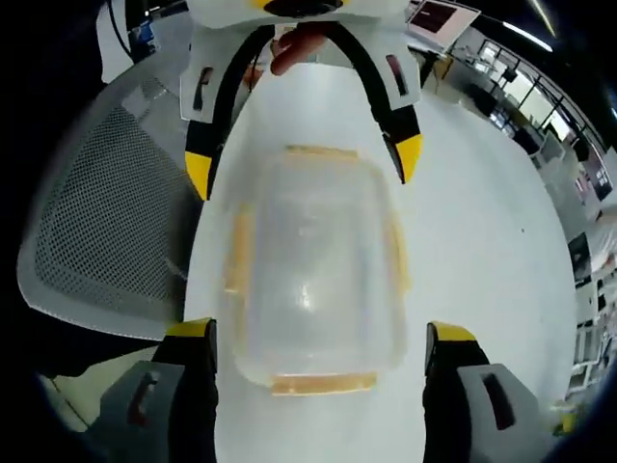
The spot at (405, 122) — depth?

9.2 cm

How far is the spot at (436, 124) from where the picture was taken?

36.8 cm

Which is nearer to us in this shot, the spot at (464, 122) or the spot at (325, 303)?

the spot at (325, 303)

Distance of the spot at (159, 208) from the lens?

17.8 cm

